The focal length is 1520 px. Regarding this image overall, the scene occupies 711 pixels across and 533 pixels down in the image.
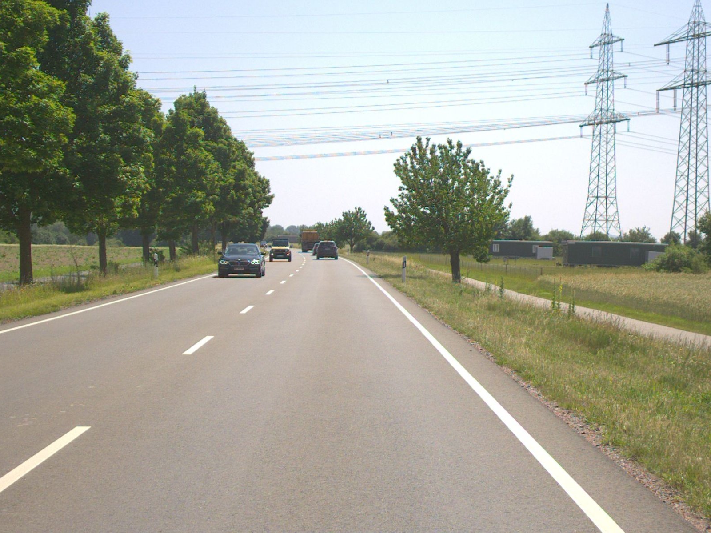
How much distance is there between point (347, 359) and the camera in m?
19.9

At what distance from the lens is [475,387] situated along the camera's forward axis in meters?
16.3

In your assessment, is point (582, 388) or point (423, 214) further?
point (423, 214)

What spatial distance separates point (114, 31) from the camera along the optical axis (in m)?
47.8

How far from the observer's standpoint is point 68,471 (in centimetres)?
1011

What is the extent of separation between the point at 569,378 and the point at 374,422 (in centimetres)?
470

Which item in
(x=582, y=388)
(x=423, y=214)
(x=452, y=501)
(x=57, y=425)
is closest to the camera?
(x=452, y=501)

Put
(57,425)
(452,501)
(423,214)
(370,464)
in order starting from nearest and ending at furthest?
(452,501), (370,464), (57,425), (423,214)

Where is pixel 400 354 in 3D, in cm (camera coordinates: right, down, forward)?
(61, 119, 2078)

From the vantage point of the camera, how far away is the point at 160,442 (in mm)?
11564

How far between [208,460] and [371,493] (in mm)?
1687

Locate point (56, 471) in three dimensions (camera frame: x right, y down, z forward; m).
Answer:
(-1.99, 1.35, 10.14)

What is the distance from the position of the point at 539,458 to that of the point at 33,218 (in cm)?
3812

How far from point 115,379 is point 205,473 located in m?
6.95

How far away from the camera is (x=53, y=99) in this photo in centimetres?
3533

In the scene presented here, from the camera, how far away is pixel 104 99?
45.9 metres

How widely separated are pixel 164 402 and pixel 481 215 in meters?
55.5

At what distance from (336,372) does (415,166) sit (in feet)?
175

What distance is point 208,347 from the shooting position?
2183cm

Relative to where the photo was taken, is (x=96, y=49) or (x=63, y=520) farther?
(x=96, y=49)

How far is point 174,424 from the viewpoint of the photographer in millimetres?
12731

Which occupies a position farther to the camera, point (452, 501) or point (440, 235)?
point (440, 235)

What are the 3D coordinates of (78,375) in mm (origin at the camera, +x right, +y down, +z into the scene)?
(-3117, 1216, 17162)
